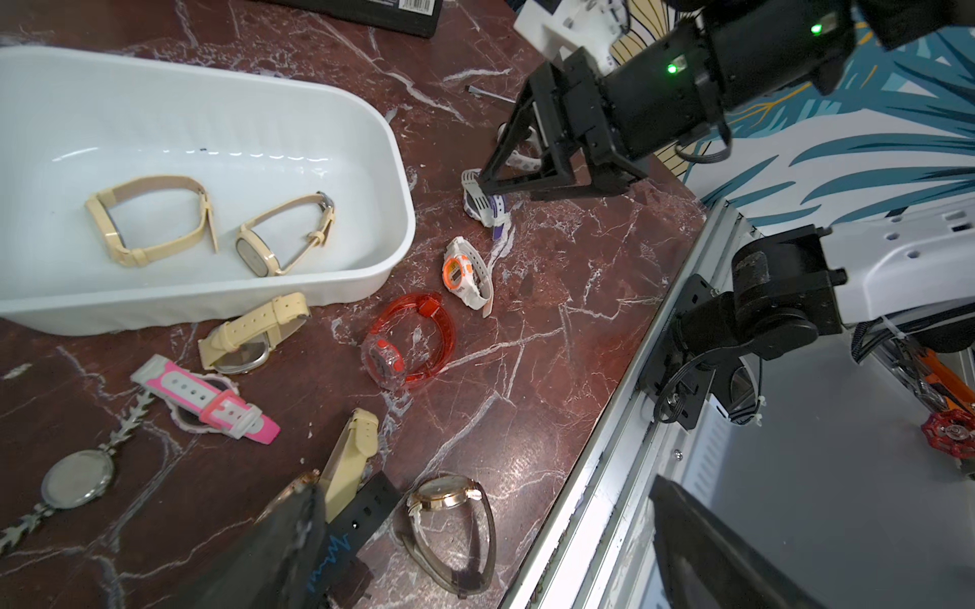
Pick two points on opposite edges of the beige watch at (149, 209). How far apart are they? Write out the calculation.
Actual span: about 6.1 cm
Opposite edges: (142, 177), (160, 259)
Span in pixels = sqrt((160 - 142)^2 + (259 - 177)^2) = 84 px
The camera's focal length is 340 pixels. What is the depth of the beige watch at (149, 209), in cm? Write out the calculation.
Depth = focal length * actual span / span in pixels = 340 * 6.1 / 84 = 24.7 cm
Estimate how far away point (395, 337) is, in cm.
28.2
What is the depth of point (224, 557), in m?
0.067
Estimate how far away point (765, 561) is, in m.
0.067
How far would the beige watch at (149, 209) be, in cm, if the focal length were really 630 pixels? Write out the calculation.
Depth = focal length * actual span / span in pixels = 630 * 6.1 / 84 = 45.8 cm
